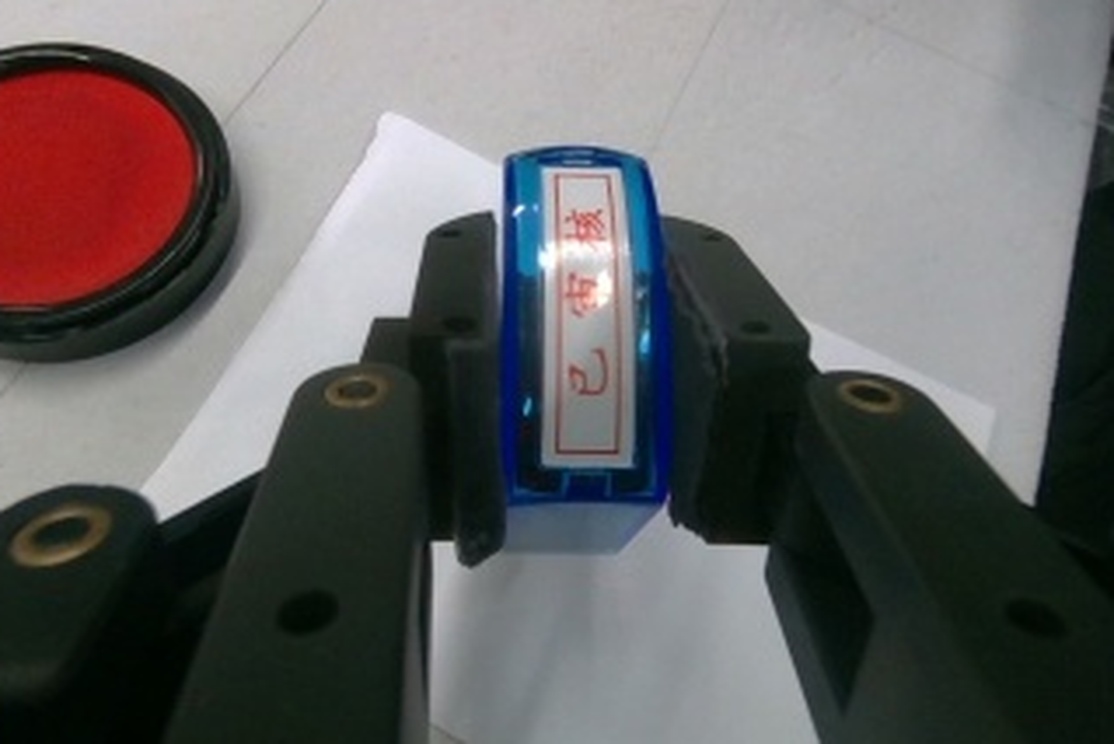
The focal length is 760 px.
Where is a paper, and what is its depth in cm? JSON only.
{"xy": [616, 668], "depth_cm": 14.0}
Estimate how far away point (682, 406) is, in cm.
9.7
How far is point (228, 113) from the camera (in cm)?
17.6
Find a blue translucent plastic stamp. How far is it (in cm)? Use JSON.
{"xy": [584, 330], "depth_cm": 10.0}
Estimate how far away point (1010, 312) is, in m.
0.18
